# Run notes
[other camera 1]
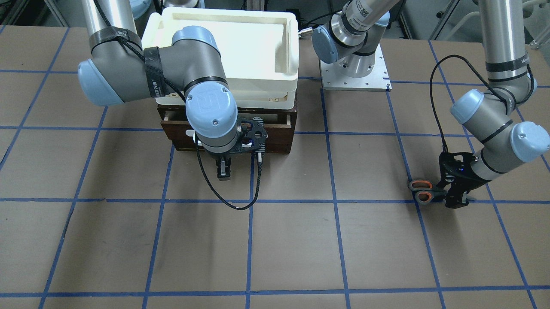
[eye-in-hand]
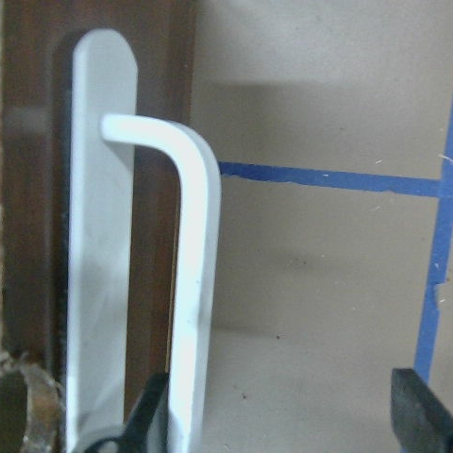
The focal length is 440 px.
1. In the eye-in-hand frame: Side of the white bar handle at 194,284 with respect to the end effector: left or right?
Left
